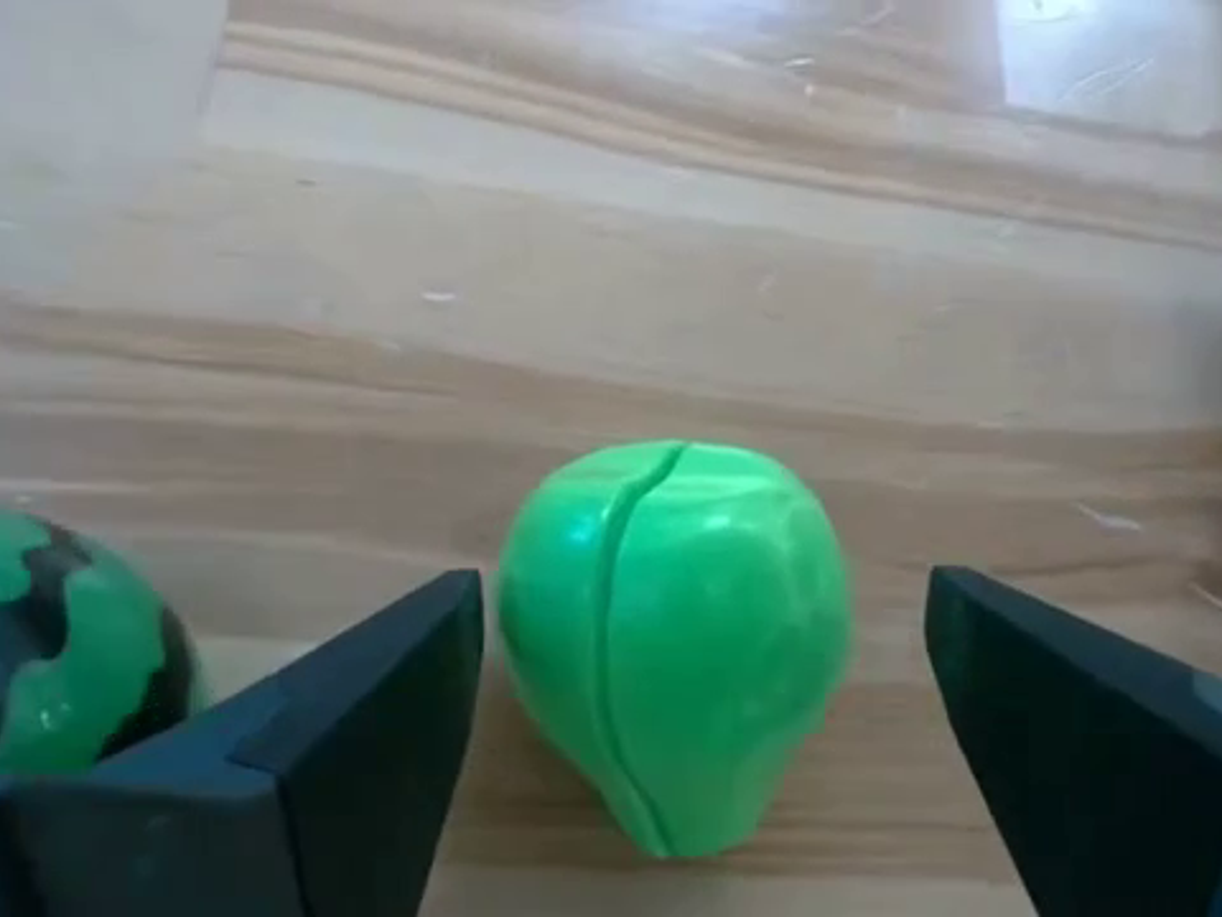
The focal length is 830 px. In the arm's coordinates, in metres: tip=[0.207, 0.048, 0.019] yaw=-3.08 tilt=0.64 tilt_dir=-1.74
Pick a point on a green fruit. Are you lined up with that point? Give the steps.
Green fruit: at (675, 574)
Where the gripper would land if it went straight down: (710, 603)
Error right in the picture ≈ -0.007 m
Error up in the picture ≈ 0.002 m
Picture right, in the arm's axes = (cos(yaw), sin(yaw)) = (cos(-3.08), sin(-3.08)) = (-0.998, -0.062)
Picture up, in the arm's axes = (-sin(yaw), cos(yaw)) = (0.062, -0.998)
Move = error right · picture right + error up · picture up = -0.007 · (-0.998, -0.062) + 0.002 · (0.062, -0.998) = (0.007, -0.002) m
Target = tip + move = (0.207, 0.048) + (0.007, -0.002) = (0.214, 0.046) m
Length of the move = √(0.007² + (-0.002)²) = 0.007 m
Lined up (within 0.02 m)? 0.007 < 0.02, so yes
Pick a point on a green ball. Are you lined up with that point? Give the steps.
Green ball: at (1, 661)
Where the gripper would land if it went straight down: (710, 603)
Error right in the picture ≈ -0.081 m
Error up in the picture ≈ -0.009 m
Picture right, in the arm's axes = (cos(yaw), sin(yaw)) = (cos(-3.08), sin(-3.08)) = (-0.998, -0.062)
Picture up, in the arm's axes = (-sin(yaw), cos(yaw)) = (0.062, -0.998)
Move = error right · picture right + error up · picture up = -0.081 · (-0.998, -0.062) + (-0.009) · (0.062, -0.998) = (0.080, 0.014) m
Target = tip + move = (0.207, 0.048) + (0.080, 0.014) = (0.287, 0.062) m
Length of the move = √(0.080² + 0.014²) = 0.081 m
Lined up (within 0.02 m)? 0.081 ≥ 0.02, so no
